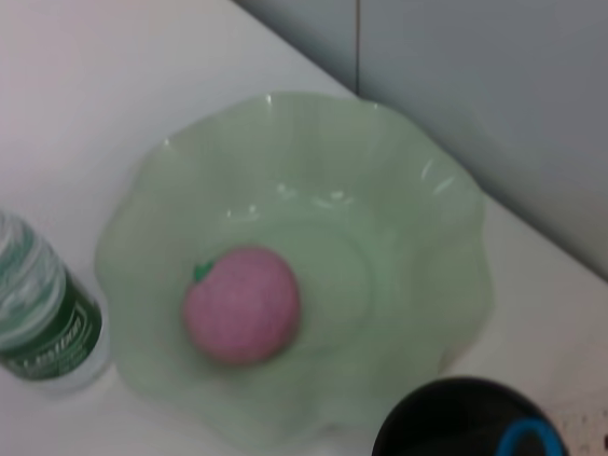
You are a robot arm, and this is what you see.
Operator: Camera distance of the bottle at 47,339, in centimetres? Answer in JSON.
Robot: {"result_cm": 32.2}
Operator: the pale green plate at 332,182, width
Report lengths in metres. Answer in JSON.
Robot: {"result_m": 0.209}
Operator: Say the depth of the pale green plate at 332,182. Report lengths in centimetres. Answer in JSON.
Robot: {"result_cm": 42.2}
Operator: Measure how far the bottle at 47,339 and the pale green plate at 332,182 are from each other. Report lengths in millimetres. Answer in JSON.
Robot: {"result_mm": 192}
